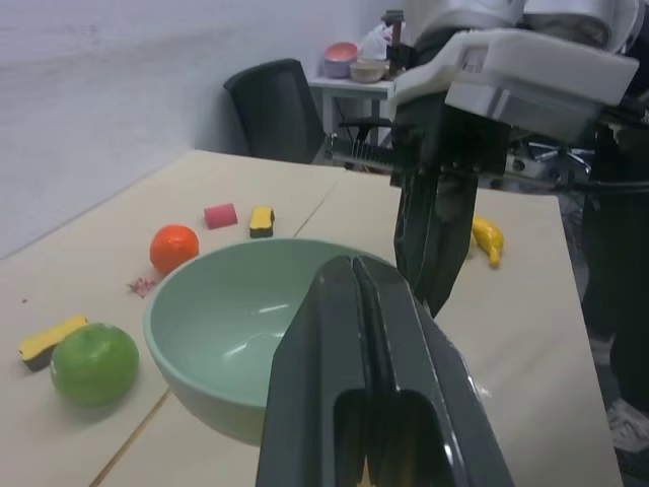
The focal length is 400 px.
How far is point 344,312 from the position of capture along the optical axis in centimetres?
6.8

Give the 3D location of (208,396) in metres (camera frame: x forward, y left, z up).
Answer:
(0.128, 0.037, -0.049)

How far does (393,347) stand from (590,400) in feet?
1.360

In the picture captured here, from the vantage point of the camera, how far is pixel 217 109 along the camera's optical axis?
3.189 feet

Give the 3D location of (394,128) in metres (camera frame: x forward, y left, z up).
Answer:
(0.199, -0.035, 0.058)

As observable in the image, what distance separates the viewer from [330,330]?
2.57 inches

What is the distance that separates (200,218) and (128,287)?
0.673 feet

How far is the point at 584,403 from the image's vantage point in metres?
0.369

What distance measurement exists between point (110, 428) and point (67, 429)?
38 mm

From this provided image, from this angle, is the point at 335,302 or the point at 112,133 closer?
the point at 335,302

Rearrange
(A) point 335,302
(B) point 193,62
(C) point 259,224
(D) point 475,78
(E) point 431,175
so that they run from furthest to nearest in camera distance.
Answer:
(B) point 193,62, (C) point 259,224, (E) point 431,175, (D) point 475,78, (A) point 335,302

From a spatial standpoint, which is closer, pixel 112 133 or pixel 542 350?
pixel 542 350

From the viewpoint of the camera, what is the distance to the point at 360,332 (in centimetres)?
6.6

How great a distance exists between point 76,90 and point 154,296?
66.6 centimetres

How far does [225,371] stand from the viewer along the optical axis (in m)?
0.187

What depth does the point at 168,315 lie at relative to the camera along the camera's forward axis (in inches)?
7.11

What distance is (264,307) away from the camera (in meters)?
0.217

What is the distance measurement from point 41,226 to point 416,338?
722mm

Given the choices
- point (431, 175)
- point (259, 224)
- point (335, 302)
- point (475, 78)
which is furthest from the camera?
point (259, 224)

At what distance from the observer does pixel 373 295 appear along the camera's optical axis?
71 millimetres

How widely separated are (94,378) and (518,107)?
1.175 ft

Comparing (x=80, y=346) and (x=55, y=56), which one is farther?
(x=55, y=56)

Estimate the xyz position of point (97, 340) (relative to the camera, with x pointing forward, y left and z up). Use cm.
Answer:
(34.1, 19.5, -8.3)
